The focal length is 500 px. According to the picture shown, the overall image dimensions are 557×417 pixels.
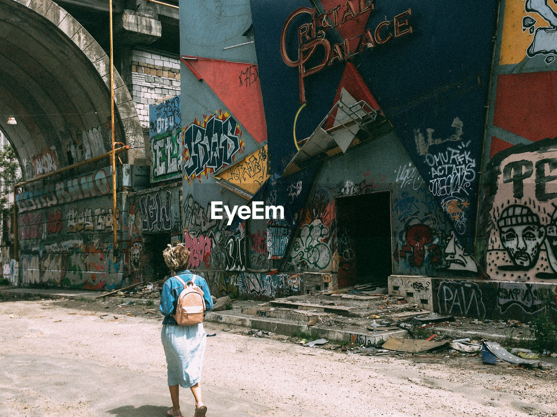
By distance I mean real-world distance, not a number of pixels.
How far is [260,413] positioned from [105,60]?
17040 mm

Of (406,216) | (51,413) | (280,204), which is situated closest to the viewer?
(51,413)

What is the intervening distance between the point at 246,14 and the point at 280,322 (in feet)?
28.6

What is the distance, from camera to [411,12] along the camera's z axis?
9592 mm

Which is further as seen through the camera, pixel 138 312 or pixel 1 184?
pixel 1 184

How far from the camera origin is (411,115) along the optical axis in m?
9.66

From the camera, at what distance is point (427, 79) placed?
30.8ft

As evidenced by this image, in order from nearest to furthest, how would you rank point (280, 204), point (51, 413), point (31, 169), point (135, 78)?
point (51, 413) < point (280, 204) < point (135, 78) < point (31, 169)

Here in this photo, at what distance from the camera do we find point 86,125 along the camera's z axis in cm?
2049

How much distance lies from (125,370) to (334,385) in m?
2.70

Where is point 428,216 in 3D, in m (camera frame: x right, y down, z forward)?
(2.80, 0.16, 9.32)

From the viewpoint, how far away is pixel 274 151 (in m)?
12.7

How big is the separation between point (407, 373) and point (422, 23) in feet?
21.7

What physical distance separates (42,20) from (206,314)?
12.5 meters

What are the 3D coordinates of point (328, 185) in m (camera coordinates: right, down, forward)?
(1.14, -0.51, 11.43)

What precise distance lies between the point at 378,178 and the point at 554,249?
146 inches

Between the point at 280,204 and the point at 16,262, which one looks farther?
the point at 16,262

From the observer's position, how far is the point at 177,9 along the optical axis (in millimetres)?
22221

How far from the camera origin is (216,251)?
48.0 ft

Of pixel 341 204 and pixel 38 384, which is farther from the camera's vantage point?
pixel 341 204

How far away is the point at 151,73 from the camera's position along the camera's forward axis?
22.1 metres

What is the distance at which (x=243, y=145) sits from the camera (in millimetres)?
13838

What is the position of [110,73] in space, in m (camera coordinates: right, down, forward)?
(-6.11, -4.91, 18.52)
